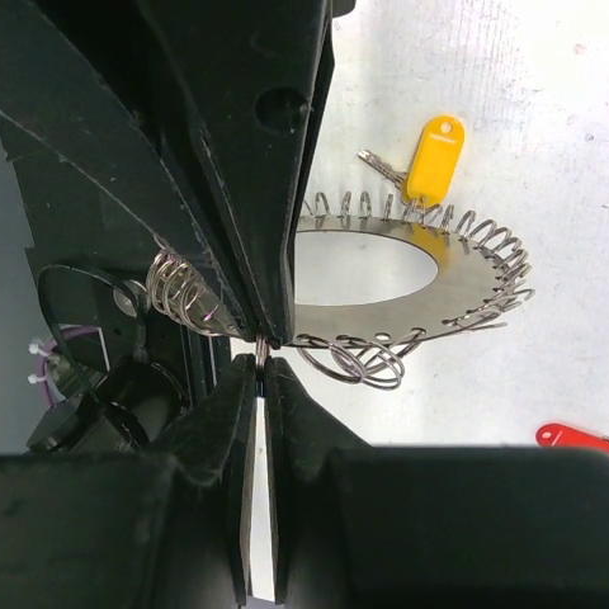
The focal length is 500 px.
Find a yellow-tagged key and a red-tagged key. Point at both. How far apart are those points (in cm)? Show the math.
Yellow-tagged key: at (428, 183), depth: about 27.3 cm
Red-tagged key: at (555, 434), depth: about 32.6 cm
Gap across the image: about 18.3 cm
Depth gap = 32.6 - 27.3 = 5.3 cm
Distance = sqrt(gap across the image^2 + depth gap^2) = sqrt(18.3^2 + 5.3^2) = 19.1 cm
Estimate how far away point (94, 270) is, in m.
0.360
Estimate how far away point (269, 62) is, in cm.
6.3
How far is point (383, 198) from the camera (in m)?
0.293
